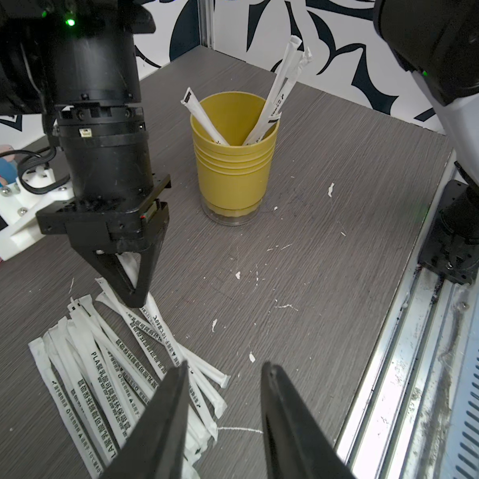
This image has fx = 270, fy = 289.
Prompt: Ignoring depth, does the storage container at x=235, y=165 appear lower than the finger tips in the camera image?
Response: no

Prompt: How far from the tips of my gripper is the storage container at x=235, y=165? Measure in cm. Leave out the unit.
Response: 28.0

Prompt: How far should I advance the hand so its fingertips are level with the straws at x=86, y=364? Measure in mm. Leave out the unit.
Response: 152

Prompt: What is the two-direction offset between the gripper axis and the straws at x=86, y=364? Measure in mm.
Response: left: 158, down: 187

